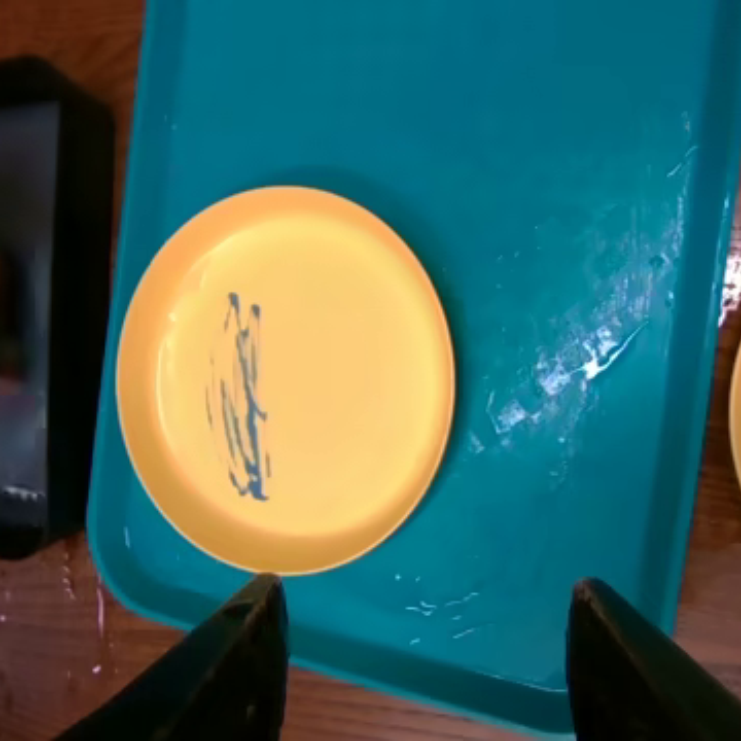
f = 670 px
If we only count the gripper's forward direction, how far is the turquoise tray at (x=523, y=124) from the fingertips (meters)? Number only. 0.249
Vertically, in the gripper's view, how far is the turquoise tray from the jaws' center line (meters)? Number only. Positive means up. 0.046
find the forward offset of the plate at (x=287, y=367) from the fingertips along the tool axis
Give it in meters. Number only. 0.233
Should the hand be moved left or right to match up with the plate at (x=287, y=367)? left
From the jaws, how far left or right is the turquoise tray (meters)? Number only. Positive means right. 0.043
